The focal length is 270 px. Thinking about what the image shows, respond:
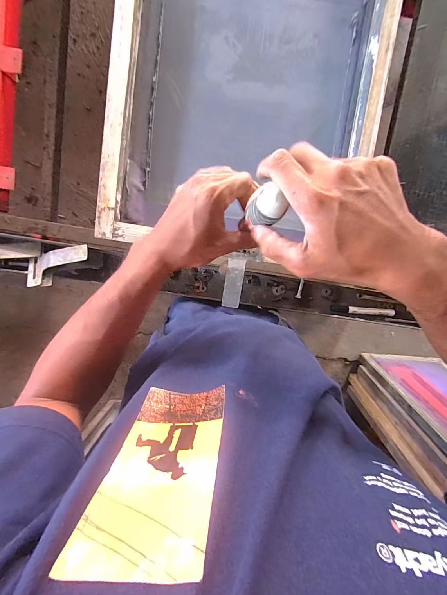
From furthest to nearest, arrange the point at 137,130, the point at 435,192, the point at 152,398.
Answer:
the point at 435,192 > the point at 137,130 > the point at 152,398

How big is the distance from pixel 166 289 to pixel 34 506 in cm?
37.2

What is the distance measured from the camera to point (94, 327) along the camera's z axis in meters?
0.280

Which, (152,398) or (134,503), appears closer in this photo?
(134,503)

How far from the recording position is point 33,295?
1.221 m

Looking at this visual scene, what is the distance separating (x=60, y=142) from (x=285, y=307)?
1.191 m

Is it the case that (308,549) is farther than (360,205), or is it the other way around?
(360,205)

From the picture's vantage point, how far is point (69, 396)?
10.94 inches

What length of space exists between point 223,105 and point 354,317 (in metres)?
0.474

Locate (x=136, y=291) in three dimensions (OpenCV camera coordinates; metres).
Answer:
(-0.090, -0.006, 0.275)

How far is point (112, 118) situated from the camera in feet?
1.403

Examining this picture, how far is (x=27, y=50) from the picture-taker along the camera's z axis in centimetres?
114.5

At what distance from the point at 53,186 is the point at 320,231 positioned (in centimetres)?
126.7

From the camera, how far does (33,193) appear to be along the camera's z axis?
4.123ft

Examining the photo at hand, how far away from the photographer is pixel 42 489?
18.7 cm

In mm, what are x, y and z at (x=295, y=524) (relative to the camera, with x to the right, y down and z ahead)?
(44, 139, 162)

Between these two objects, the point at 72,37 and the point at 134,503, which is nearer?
the point at 134,503

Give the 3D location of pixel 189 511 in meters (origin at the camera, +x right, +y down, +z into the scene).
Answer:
(-0.020, 0.128, 0.158)

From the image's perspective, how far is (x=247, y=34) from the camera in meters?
0.465

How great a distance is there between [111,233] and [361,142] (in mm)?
458

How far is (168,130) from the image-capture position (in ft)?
1.555

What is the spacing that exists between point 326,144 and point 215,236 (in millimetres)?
375

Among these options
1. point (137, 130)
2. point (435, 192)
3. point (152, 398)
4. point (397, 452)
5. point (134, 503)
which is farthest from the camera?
point (397, 452)
